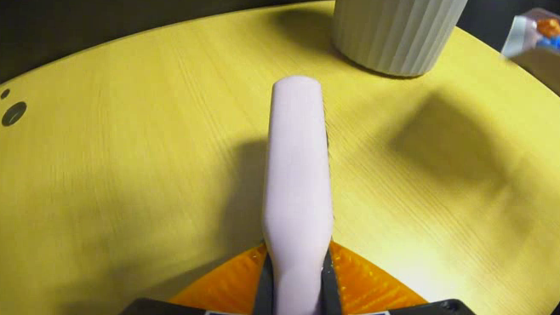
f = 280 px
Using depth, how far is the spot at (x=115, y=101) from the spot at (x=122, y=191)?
As the crow flies, the spot at (x=115, y=101) to the spot at (x=122, y=191) is 0.130m.
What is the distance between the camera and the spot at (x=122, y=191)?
Seen from the camera, the spot at (x=122, y=191) lies at a depth of 0.207m.
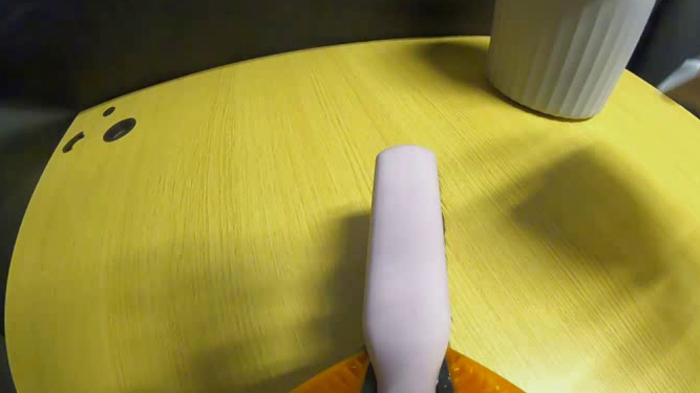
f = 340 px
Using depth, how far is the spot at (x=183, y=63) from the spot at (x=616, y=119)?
As the crow flies, the spot at (x=183, y=63) to the spot at (x=616, y=119) is 0.611m.
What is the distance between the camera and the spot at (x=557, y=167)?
Seen from the camera, the spot at (x=557, y=167) lies at a depth of 0.277m.
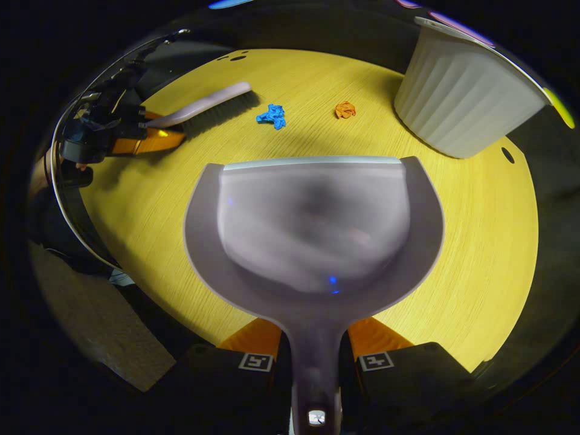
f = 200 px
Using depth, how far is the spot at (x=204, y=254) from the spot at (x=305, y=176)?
As the crow flies, the spot at (x=204, y=254) to the spot at (x=305, y=176) is 0.117m.
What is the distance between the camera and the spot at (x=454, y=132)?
Seen from the camera, the spot at (x=454, y=132) lies at a depth of 0.171m.
